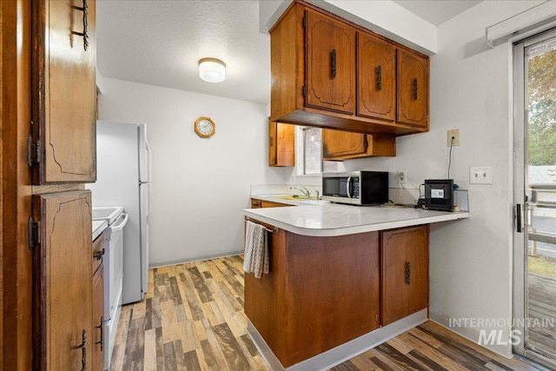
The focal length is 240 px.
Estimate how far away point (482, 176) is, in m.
1.70
